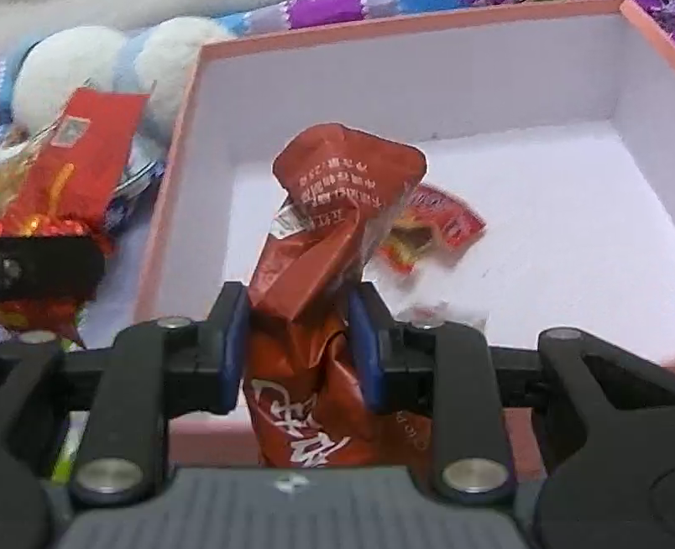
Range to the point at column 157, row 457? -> 0.065 m
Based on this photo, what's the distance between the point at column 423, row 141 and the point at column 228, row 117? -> 0.159 m
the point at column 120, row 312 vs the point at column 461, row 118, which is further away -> the point at column 461, row 118
